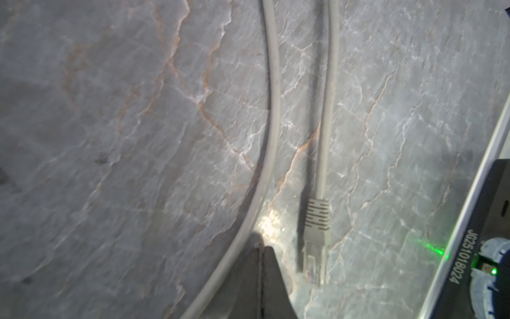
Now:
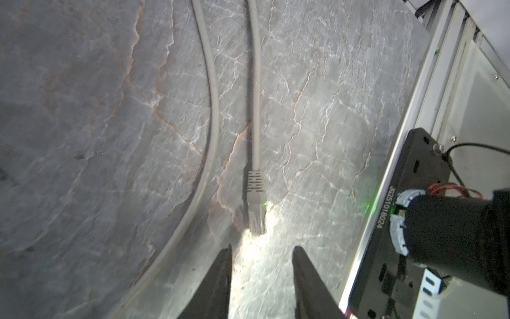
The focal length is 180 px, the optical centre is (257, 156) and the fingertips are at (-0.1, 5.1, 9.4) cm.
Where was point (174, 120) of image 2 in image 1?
[223, 123]
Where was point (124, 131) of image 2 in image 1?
[160, 132]
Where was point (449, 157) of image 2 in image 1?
out of view
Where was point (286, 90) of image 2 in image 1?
[359, 96]
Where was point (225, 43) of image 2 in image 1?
[292, 28]
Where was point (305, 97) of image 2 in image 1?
[380, 108]
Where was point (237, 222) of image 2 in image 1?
[288, 262]
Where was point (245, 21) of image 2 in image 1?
[317, 4]
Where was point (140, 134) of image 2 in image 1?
[180, 138]
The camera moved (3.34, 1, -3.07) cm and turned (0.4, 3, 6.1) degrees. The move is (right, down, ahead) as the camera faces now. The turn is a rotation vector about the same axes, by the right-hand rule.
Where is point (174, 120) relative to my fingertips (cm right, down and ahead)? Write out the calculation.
Match in image 1: (223, 123)
Lens distortion: small
With the camera's turn undone = (223, 123) rotated by (-0.4, -3, -6.1) degrees = (210, 128)
Shift in x = 210 − 174 = 36 px
Pixels from centre = 210 − 257 = -47 px
Depth = (focal length × move right − pixels from centre × move ahead) ÷ shift = (180 × 3.34 − (-47) × (-3.07)) ÷ 36 = (601.2 − 144.29) ÷ 36 = 456.91 ÷ 36 = 12.7 cm
Right of the camera = (x − centre x) × depth ÷ focal length = (174 − 257) × 12.7 ÷ 180 = -5.9 cm
Down from the camera = (y − centre y) × depth ÷ focal length = (120 − 156) × 12.7 ÷ 180 = -2.5 cm
From the fingertips = (right, down, depth) − fingertips = (-5.9, -2.5, 12.7) − (-0.1, 5.1, 9.4) = (-5.8, -7.6, 3.3) cm
Between the fingers? no
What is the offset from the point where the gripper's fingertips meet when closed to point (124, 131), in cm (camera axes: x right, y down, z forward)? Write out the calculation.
Match in image 1: (160, 132)
Lens distortion: small
With the camera's turn undone = (160, 132) rotated by (-0.4, -3, -6.1) degrees = (146, 144)
Shift in x = 146 − 124 = 22 px
Pixels from centre = 146 − 257 = -111 px
Depth = (focal length × move right − pixels from centre × move ahead) ÷ shift = (180 × 3.34 − (-111) × (-3.07)) ÷ 22 = (601.2 − 340.77) ÷ 22 = 260.43 ÷ 22 = 11.8 cm
Right of the camera = (x − centre x) × depth ÷ focal length = (124 − 257) × 11.8 ÷ 180 = -8.7 cm
Down from the camera = (y − centre y) × depth ÷ focal length = (131 − 156) × 11.8 ÷ 180 = -1.6 cm
From the fingertips = (right, down, depth) − fingertips = (-8.7, -1.6, 11.8) − (-0.1, 5.1, 9.4) = (-8.6, -6.7, 2.4) cm
Between the fingers? no
